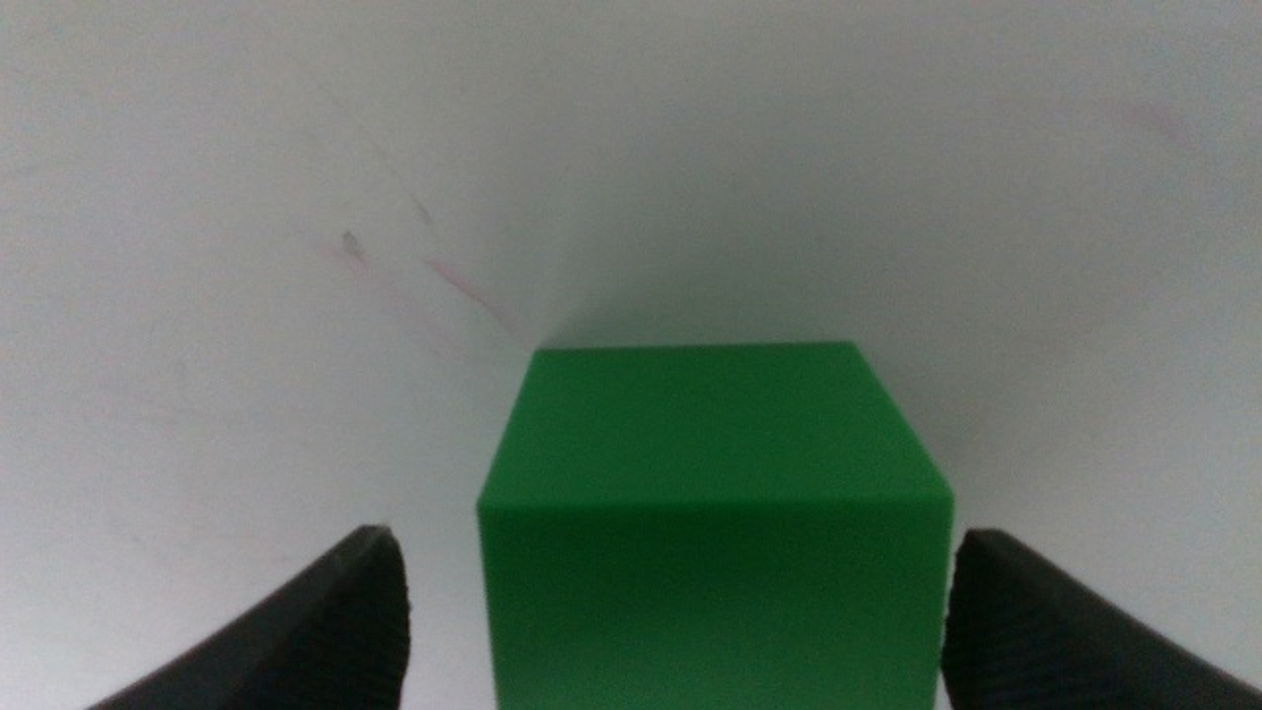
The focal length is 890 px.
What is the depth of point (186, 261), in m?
0.15
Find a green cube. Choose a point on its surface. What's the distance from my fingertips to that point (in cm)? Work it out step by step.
Where the fingertips would meet: at (680, 590), depth ~ 11.9 cm
Green cube: at (716, 499), depth ~ 10.1 cm
Forward = object depth - fingertip depth = 10.1 - 11.9 = -1.8 cm
Right of the fingertips ~ 0.3 cm
Down from the fingertips ~ -1.5 cm
Total distance = sqrt(forward**2 + right**2 + down**2) = sqrt((-1.8)**2 + 0.3**2 + (-1.5)**2) = 2.4 cm
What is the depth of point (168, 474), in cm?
16.0
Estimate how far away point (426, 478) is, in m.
0.16
